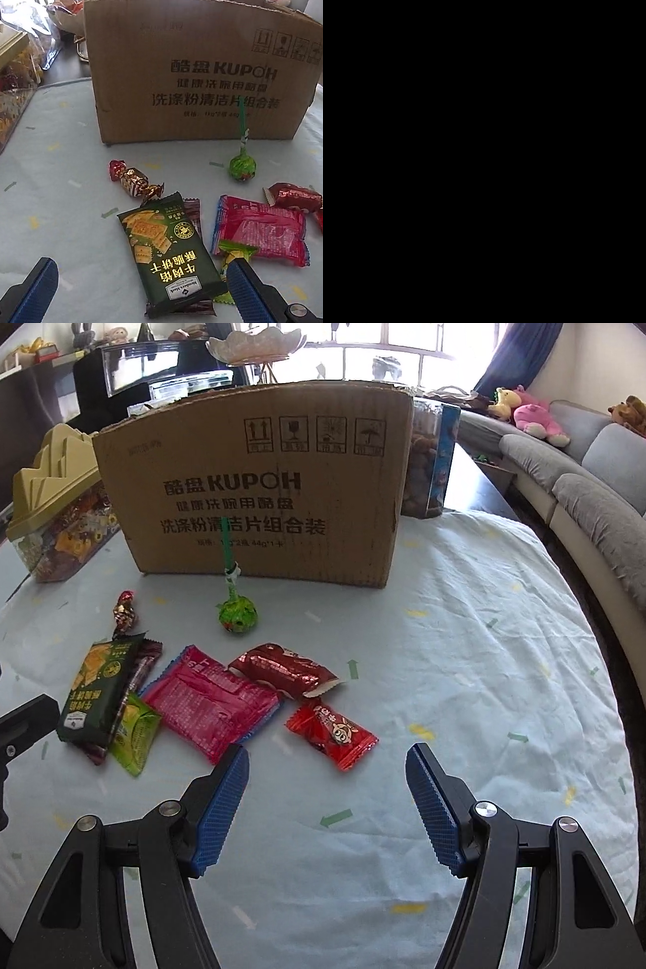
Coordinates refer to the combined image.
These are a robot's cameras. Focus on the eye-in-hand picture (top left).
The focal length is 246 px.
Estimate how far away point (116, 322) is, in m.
0.15
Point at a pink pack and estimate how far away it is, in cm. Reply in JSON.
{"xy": [261, 231], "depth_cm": 16.9}
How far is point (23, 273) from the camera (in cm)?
16.7
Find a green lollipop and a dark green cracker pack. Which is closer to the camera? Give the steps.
Green lollipop: at (243, 167), depth ~ 20.6 cm
Dark green cracker pack: at (171, 251), depth ~ 15.7 cm
Compare the depths: 15.7 < 20.6
Closer to the camera: dark green cracker pack
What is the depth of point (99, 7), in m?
0.14
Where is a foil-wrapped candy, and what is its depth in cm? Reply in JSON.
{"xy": [133, 179], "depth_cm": 19.9}
